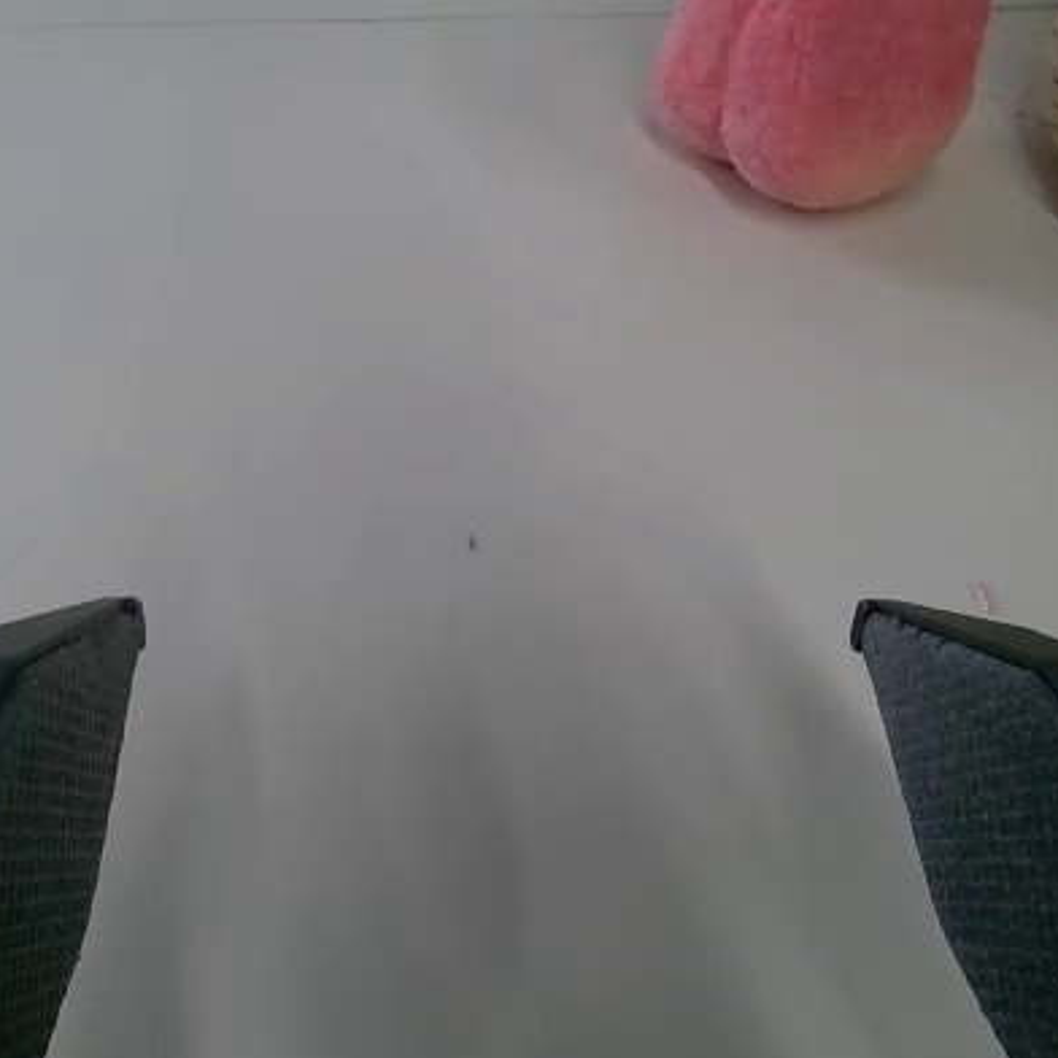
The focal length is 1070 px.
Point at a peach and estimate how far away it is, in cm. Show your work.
Position in the image: (827, 47)
Endpoints: (657, 60), (978, 60)
Size in pixels = 978 - 657 = 321 px
Physical size ~ 6.4 cm
Distance = focal length * physical size / size in pixels = 1070 * 6.4 / 321 = 21.3 cm
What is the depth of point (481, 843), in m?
0.12
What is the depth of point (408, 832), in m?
0.13
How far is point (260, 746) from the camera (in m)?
0.13
